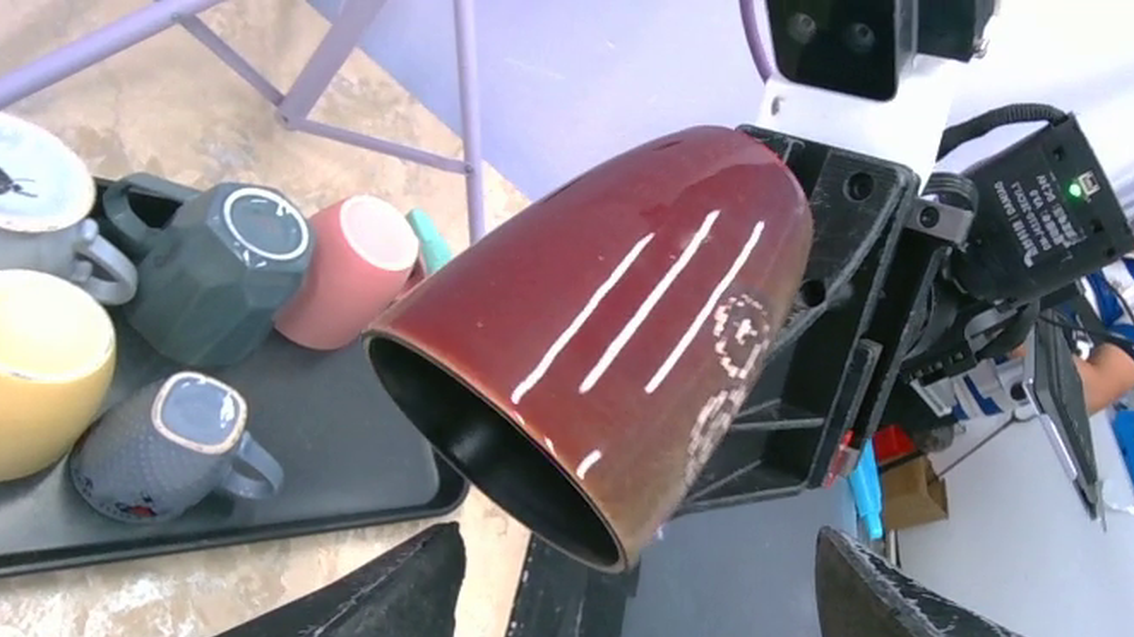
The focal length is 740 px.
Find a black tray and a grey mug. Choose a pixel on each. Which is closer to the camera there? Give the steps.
Black tray: at (370, 478), depth ≈ 53.9 cm
Grey mug: at (168, 449), depth ≈ 36.9 cm
Depths: 36.9 < 53.9
Closer: grey mug
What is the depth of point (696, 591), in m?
0.764
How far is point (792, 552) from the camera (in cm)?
93.8
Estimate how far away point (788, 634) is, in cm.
86.5
